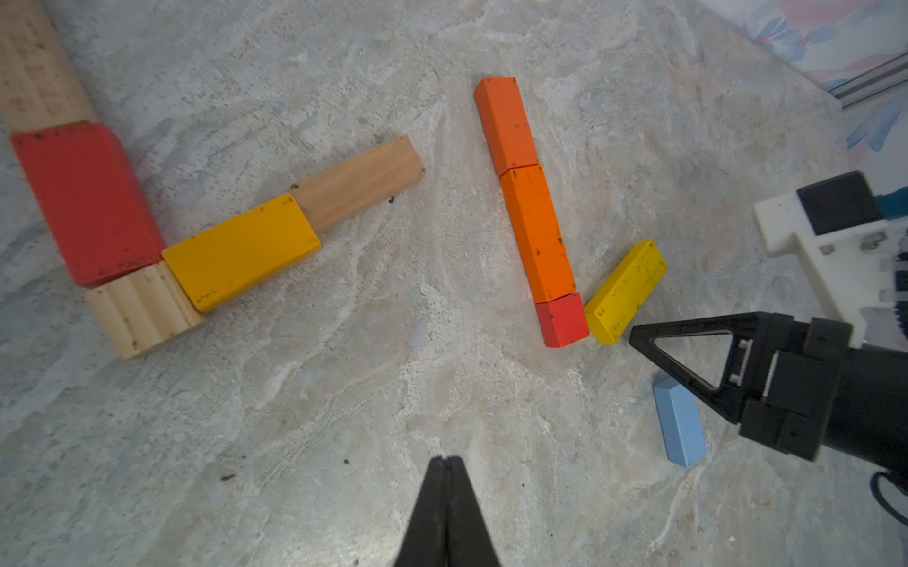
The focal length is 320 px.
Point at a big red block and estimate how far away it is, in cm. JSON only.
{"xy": [86, 201], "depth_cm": 13.0}
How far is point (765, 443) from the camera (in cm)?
17.0
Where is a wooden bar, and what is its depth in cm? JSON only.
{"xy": [359, 188], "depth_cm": 17.6}
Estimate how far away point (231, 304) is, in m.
0.159
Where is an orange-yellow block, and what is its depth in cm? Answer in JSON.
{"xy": [240, 251], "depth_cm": 14.9}
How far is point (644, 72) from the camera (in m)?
0.310
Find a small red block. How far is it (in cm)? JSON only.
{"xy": [562, 326], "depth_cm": 21.8}
